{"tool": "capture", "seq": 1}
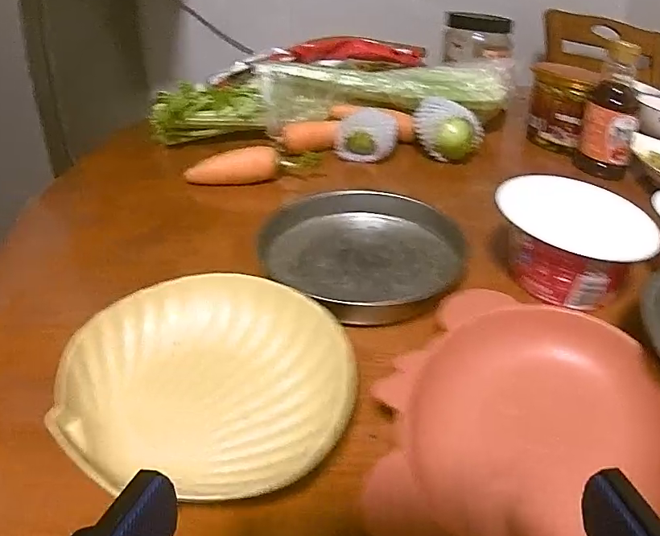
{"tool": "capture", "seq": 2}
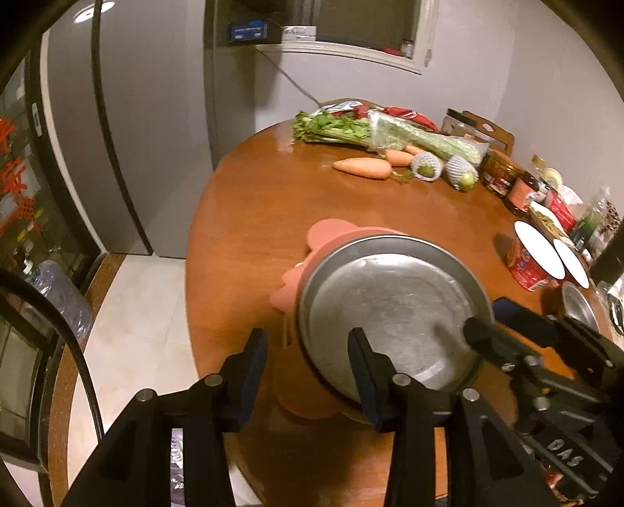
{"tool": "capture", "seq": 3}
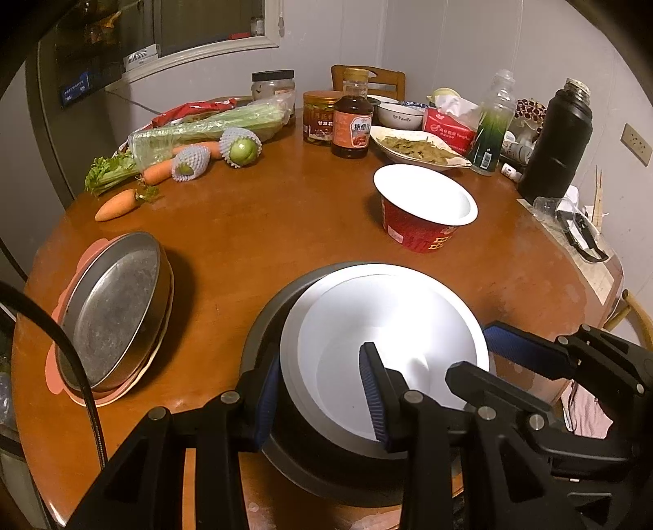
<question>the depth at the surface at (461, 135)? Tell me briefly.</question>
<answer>About 39.3 centimetres.</answer>
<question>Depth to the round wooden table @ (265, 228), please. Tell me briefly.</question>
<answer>Somewhere near 25.1 centimetres.</answer>
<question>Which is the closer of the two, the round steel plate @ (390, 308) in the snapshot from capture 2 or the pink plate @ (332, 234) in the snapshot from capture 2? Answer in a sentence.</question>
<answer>The round steel plate is closer to the camera.</answer>
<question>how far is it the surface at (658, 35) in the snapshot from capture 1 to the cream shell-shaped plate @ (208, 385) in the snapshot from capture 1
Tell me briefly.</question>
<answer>Close to 155.1 centimetres.</answer>
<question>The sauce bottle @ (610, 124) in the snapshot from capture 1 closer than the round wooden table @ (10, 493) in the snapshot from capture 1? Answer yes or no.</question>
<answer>No</answer>
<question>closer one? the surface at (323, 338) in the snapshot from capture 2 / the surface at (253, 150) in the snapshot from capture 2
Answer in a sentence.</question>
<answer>The surface at (323, 338) in the snapshot from capture 2 is in front.</answer>
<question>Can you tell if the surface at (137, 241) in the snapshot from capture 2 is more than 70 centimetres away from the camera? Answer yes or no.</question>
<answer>Yes</answer>
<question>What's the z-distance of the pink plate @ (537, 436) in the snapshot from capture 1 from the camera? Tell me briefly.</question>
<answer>20.6 centimetres.</answer>
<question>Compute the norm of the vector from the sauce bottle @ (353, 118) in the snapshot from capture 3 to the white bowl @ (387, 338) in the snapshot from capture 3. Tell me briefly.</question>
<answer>roughly 32.0 centimetres</answer>
